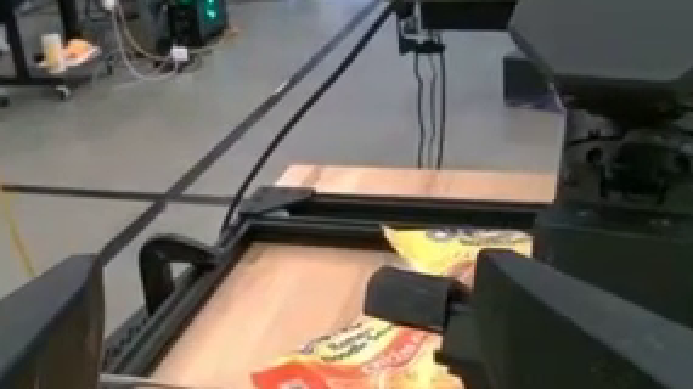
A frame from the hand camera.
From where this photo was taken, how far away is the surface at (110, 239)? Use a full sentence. The camera's distance to the surface at (110, 239) comes out to 2.64 metres.
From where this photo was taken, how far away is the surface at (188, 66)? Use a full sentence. The camera's distance to the surface at (188, 66) comes out to 4.45 metres.
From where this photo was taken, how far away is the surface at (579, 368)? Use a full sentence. The camera's distance to the surface at (579, 368) comes out to 0.09 metres.
